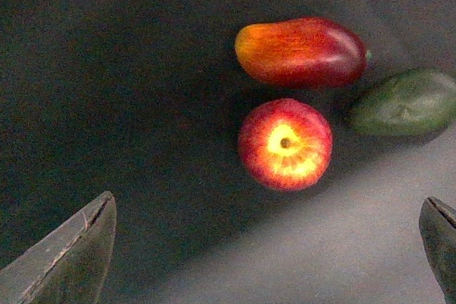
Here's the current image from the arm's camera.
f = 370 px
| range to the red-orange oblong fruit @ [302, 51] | 33 centimeters |
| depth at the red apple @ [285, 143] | 29 centimeters |
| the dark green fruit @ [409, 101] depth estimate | 30 centimeters |
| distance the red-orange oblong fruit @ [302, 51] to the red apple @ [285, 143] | 9 centimeters |
